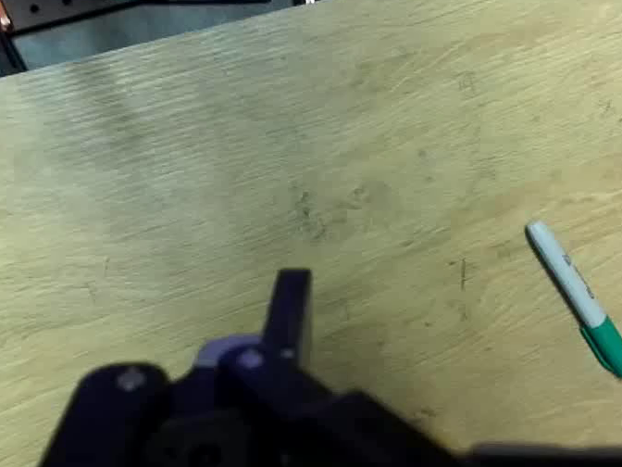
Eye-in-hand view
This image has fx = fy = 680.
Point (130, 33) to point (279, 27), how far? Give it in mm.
196
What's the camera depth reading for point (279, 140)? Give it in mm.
438
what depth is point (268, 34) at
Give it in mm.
433
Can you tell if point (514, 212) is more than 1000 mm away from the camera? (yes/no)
no
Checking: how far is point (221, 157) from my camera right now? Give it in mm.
433
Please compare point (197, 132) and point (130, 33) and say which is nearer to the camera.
point (197, 132)
